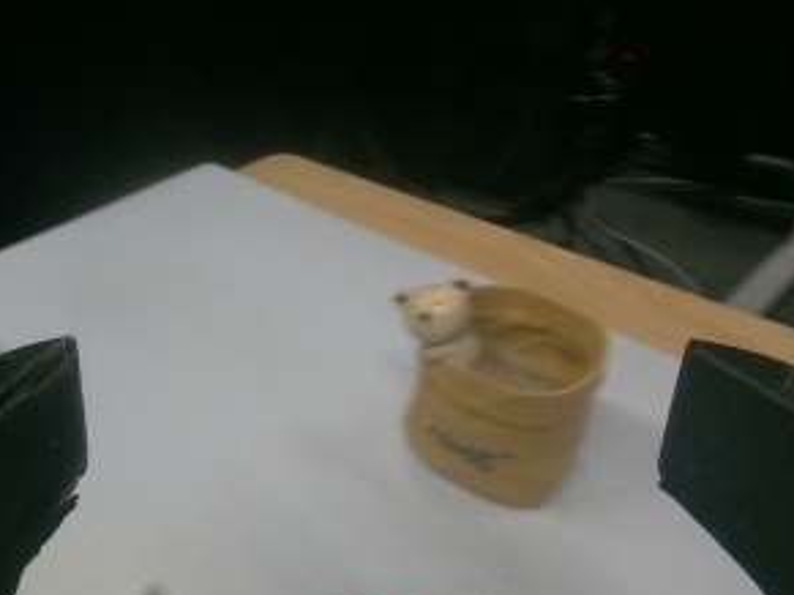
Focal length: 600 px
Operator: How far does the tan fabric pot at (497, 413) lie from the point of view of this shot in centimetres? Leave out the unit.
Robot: 24.0
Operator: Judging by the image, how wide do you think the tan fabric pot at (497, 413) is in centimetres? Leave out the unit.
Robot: 6.9
